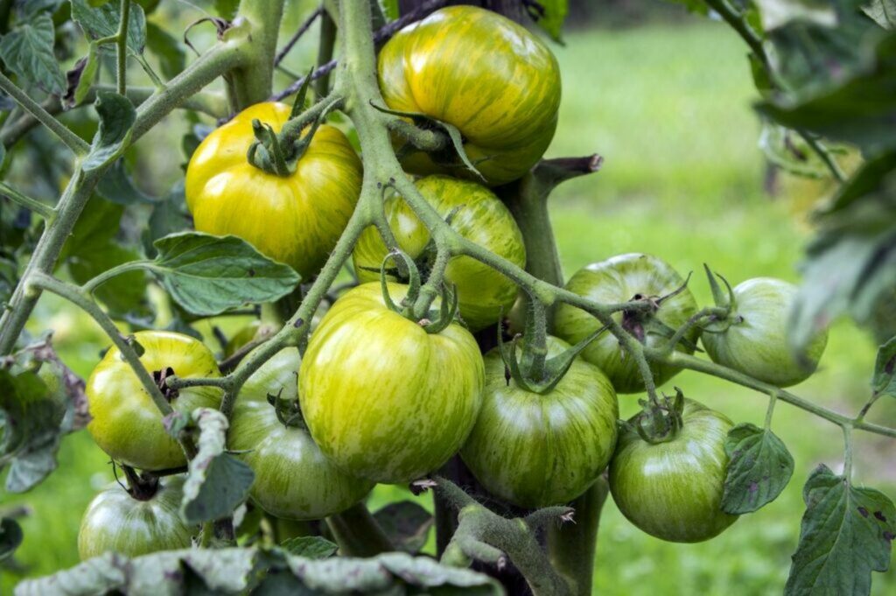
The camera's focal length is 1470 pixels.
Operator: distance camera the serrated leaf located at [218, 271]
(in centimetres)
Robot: 52.0 centimetres, roughly.
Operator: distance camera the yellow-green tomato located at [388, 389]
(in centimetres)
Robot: 49.1 centimetres, roughly.
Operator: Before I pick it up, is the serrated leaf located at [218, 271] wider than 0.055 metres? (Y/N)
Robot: N
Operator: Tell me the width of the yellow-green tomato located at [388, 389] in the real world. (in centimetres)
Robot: 6.3 centimetres
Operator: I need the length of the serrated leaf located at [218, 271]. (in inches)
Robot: 2.1 inches end to end.
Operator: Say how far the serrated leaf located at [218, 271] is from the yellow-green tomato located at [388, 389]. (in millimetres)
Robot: It comes to 78 millimetres.
